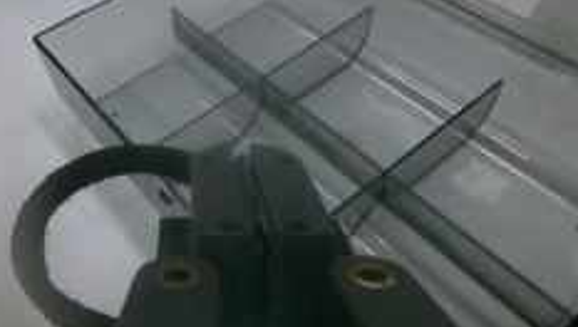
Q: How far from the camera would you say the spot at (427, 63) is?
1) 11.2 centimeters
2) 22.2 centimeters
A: 2
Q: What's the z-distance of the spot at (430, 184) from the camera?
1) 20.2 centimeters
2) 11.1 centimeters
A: 1
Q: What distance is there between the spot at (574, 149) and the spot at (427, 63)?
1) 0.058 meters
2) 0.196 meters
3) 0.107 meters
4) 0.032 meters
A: 1
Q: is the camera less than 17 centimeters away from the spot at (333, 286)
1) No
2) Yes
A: 2
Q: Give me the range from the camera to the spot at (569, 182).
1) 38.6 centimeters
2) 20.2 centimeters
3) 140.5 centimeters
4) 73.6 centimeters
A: 2
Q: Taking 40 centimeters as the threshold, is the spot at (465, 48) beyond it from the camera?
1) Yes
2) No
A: 2
